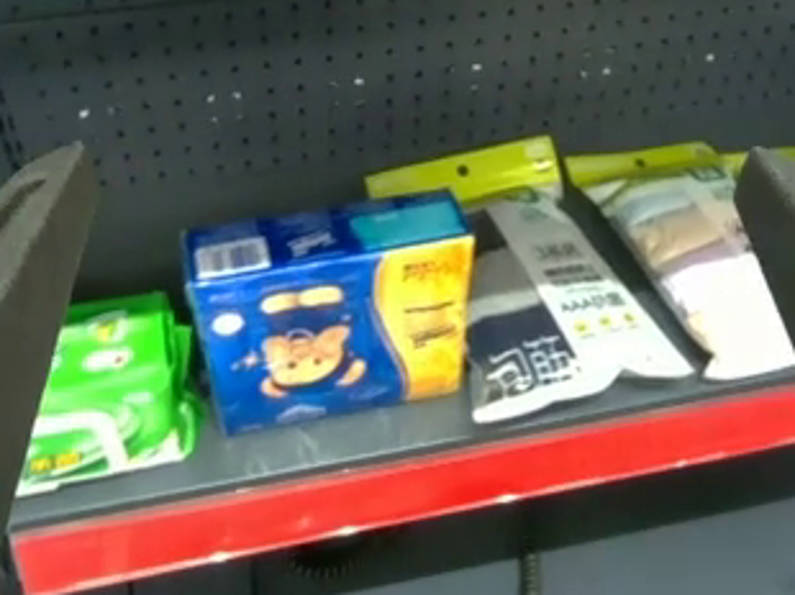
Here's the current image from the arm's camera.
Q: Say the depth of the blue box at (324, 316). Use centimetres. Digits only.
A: 48.2
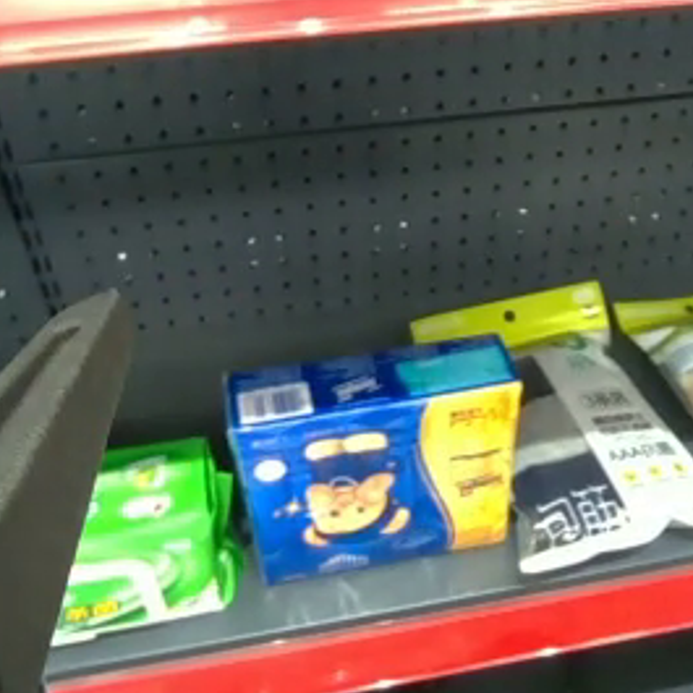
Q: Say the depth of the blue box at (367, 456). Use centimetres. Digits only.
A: 47.8
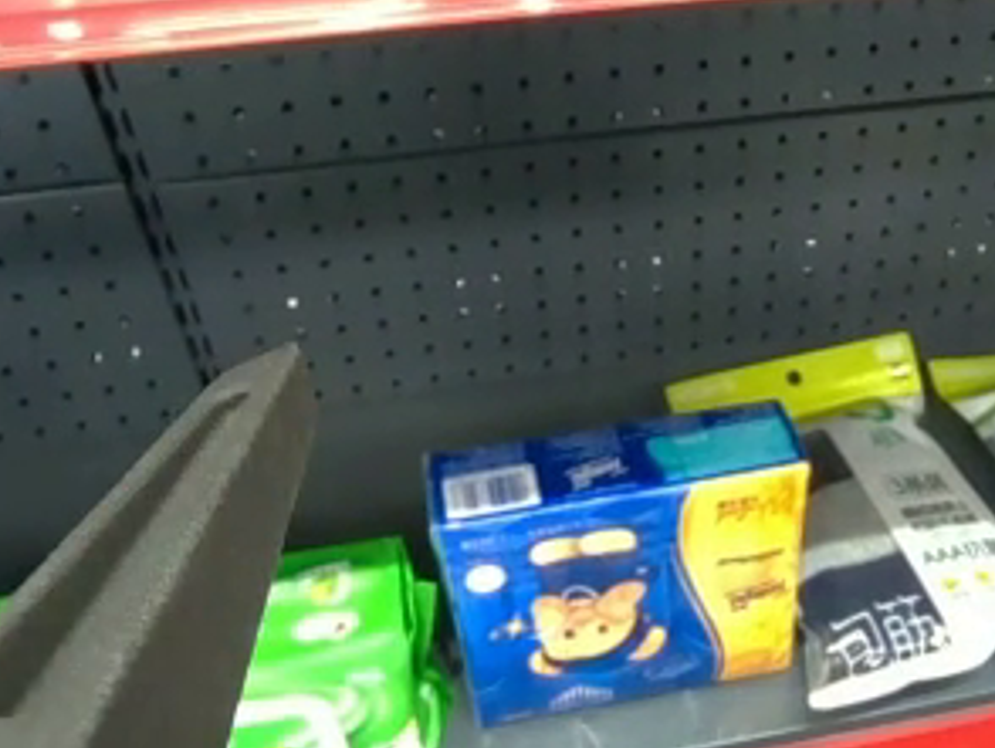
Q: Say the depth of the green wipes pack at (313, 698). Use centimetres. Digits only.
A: 46.3
